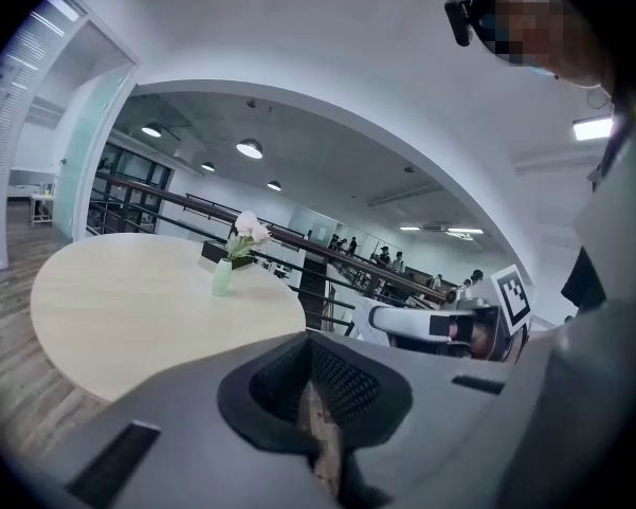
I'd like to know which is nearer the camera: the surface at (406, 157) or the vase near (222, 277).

Pretty sure it's the vase near (222, 277).

